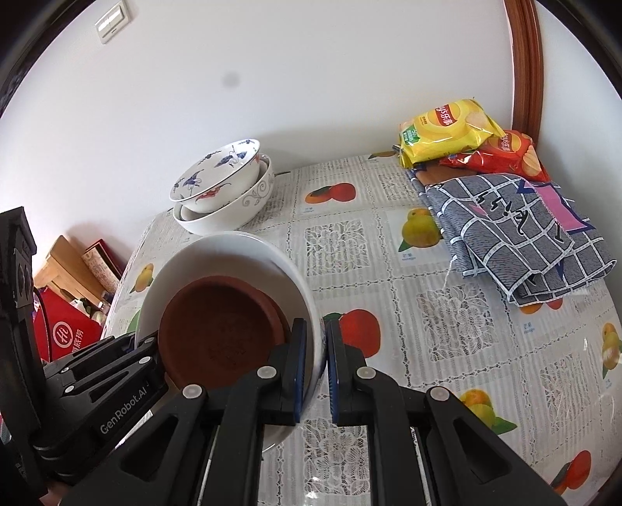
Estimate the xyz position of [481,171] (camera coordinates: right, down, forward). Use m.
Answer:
(0.273, -0.156, 0.305)

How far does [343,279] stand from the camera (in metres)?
0.276

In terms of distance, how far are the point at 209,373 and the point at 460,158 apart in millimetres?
431

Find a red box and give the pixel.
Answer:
(67, 334)

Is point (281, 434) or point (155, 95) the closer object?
point (281, 434)

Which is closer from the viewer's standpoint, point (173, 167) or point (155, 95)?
point (155, 95)

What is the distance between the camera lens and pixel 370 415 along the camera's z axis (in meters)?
0.064

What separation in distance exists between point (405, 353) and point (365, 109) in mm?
422

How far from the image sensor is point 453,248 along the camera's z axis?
0.237 meters

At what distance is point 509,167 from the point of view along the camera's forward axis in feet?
0.867

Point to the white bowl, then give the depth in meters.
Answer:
(217, 252), 0.137 meters

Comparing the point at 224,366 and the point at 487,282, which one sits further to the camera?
the point at 487,282

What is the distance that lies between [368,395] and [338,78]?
468 millimetres

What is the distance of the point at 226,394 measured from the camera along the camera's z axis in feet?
0.230

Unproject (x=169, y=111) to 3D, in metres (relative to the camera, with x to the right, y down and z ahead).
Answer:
(-0.303, -0.318, 0.350)

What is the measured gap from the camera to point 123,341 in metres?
0.119

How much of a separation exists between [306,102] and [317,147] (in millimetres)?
100

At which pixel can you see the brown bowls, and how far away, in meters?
(217, 331), 0.122 meters

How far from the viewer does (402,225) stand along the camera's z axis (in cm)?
29.8

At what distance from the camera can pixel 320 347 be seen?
91 mm
